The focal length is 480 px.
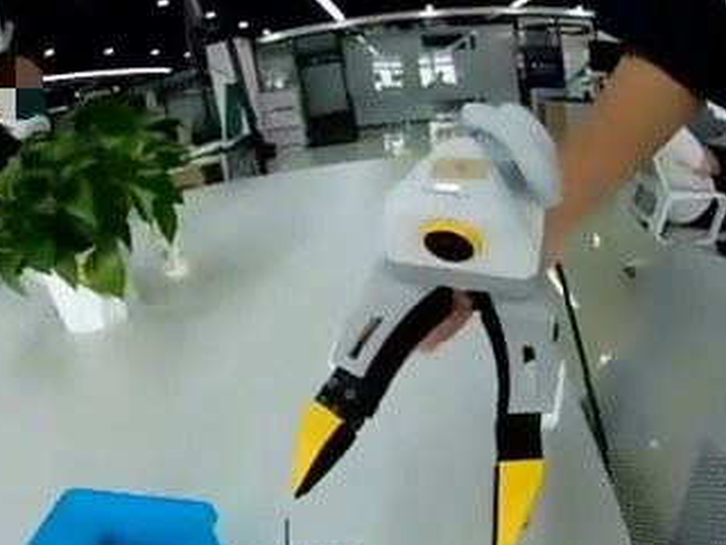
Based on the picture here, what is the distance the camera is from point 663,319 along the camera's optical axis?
1.020 feet

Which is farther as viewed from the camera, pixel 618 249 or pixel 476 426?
pixel 618 249

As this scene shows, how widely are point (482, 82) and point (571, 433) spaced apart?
598.7 centimetres

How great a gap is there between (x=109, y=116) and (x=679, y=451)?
74.2 cm

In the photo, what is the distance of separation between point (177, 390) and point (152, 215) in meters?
0.257

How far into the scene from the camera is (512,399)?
0.206m

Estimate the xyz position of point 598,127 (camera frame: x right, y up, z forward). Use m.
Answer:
(0.157, 0.099, 0.279)

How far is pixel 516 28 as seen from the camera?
529.7cm

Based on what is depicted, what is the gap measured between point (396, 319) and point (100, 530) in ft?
0.835

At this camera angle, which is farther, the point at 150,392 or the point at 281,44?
the point at 281,44

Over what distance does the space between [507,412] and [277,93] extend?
600.4 cm

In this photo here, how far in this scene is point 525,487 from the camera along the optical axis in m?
0.184

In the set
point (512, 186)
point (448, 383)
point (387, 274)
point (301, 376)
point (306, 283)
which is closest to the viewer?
point (512, 186)

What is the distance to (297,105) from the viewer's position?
5678 mm

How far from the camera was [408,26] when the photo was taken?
539.1 cm

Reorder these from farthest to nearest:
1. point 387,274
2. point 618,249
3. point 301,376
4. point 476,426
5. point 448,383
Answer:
1. point 618,249
2. point 301,376
3. point 448,383
4. point 476,426
5. point 387,274

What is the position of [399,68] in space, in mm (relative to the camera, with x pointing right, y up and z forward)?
(525, 2556, 5612)

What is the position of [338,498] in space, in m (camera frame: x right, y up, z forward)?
(-0.014, -0.158, 0.308)

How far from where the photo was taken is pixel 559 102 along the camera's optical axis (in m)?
4.889

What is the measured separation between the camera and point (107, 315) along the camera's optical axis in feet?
2.110

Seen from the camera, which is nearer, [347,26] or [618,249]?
[618,249]

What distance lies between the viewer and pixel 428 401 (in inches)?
15.95

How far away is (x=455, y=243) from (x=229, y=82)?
186.1 cm
